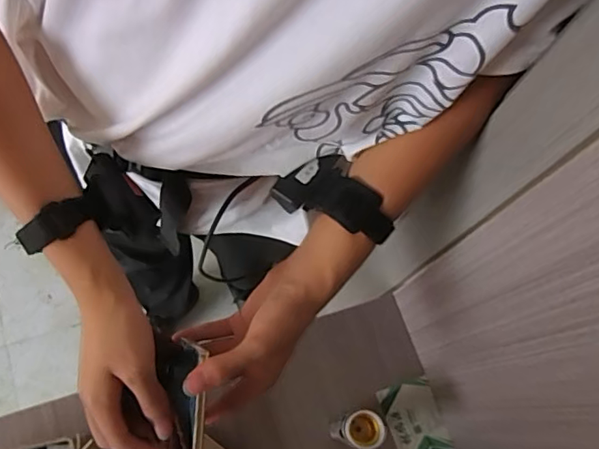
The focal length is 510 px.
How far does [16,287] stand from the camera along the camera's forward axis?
1409mm

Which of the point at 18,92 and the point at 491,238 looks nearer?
the point at 18,92

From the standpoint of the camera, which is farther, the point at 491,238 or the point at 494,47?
the point at 491,238

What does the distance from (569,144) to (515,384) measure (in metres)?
0.215

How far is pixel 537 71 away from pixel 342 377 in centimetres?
39.7

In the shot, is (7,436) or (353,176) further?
(7,436)

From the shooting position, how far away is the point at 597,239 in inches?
12.92

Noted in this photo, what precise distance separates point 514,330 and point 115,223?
0.337 meters

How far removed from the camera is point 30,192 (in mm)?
352

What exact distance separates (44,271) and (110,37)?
4.273ft

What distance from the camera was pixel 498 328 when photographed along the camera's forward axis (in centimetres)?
45.0

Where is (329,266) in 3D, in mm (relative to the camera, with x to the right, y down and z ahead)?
(22, 35, 411)

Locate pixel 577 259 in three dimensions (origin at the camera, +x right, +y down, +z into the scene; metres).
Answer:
(0.174, 0.025, 0.348)

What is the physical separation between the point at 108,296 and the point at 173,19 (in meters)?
0.194

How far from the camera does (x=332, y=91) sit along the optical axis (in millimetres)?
325

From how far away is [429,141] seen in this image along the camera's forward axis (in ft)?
1.336

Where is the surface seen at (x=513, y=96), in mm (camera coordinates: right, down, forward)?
(144, -85, 384)

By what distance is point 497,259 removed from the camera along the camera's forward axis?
1.401 ft

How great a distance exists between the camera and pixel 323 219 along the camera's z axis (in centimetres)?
43.4

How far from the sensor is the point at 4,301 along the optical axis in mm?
1392

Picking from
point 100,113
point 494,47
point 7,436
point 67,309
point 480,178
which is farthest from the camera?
point 67,309

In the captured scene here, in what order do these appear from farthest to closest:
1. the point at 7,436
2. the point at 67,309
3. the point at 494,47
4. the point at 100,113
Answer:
the point at 67,309, the point at 7,436, the point at 100,113, the point at 494,47
